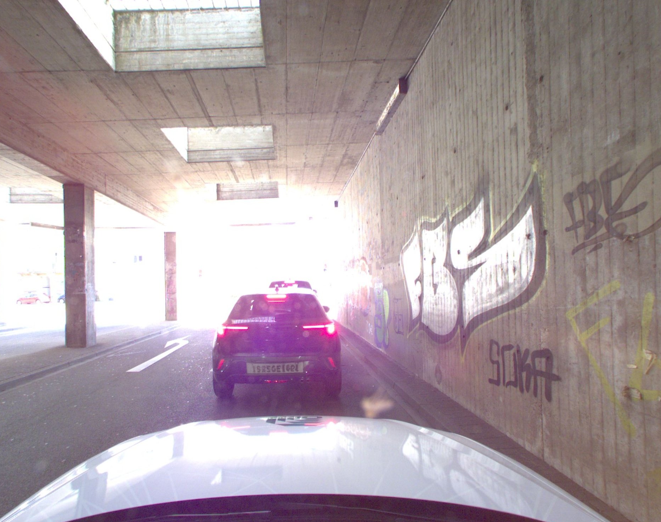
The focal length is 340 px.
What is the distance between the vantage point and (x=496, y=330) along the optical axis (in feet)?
11.7

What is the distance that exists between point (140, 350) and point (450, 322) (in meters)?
7.24

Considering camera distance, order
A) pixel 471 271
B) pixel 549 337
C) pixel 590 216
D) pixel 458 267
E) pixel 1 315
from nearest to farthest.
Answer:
pixel 590 216 → pixel 549 337 → pixel 471 271 → pixel 458 267 → pixel 1 315

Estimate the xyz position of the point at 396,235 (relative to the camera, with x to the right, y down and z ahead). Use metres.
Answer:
(1.19, -0.46, 6.66)

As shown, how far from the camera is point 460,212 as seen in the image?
14.1 ft

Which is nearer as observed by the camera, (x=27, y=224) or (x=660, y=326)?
(x=660, y=326)

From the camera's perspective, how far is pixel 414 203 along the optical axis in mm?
5754

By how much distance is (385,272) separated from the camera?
7401mm

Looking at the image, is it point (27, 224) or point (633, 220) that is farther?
point (27, 224)

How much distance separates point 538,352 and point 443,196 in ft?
7.81

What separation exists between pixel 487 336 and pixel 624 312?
4.78 feet

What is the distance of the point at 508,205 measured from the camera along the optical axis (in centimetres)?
342

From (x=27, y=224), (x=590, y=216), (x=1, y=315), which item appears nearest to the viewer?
(x=590, y=216)

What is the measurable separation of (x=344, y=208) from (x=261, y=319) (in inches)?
338

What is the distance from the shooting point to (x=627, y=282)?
232 centimetres

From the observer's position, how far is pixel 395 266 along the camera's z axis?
6762 mm

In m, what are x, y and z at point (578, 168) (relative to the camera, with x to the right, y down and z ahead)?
(1.71, -0.63, 2.69)

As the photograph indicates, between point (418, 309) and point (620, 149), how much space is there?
3.55 metres

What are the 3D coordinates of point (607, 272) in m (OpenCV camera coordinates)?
(1.77, 0.09, 2.46)

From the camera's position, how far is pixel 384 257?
7377mm

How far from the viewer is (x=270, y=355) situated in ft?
14.4

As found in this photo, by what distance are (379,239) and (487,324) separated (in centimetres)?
410

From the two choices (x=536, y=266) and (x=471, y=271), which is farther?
(x=471, y=271)
